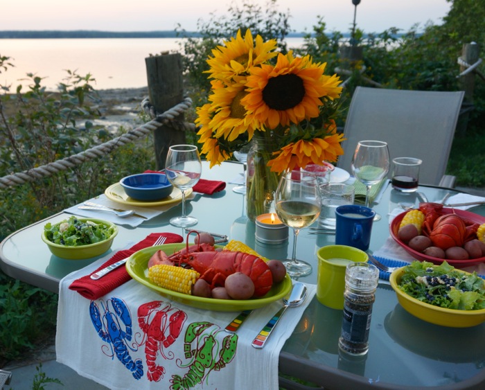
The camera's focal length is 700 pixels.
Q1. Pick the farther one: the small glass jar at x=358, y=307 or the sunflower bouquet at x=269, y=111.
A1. The sunflower bouquet, it's more distant.

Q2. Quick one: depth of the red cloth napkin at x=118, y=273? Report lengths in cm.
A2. I'd say 133.4cm.

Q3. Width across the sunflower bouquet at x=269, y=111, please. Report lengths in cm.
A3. 32.7cm or so.

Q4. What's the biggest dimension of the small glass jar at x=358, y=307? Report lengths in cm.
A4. 14.7cm end to end.

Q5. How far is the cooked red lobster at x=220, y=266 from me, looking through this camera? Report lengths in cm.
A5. Its depth is about 125.0cm.

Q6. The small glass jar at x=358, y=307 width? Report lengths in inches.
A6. I'd say 1.8in.

